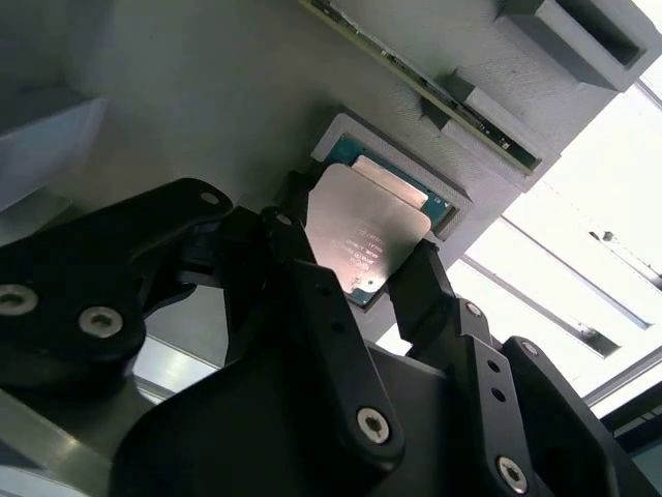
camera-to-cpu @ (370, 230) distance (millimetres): 144
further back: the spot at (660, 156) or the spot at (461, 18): spot at (660, 156)
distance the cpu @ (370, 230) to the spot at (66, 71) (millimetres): 114
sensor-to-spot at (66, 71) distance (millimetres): 133
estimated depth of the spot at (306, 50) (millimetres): 129
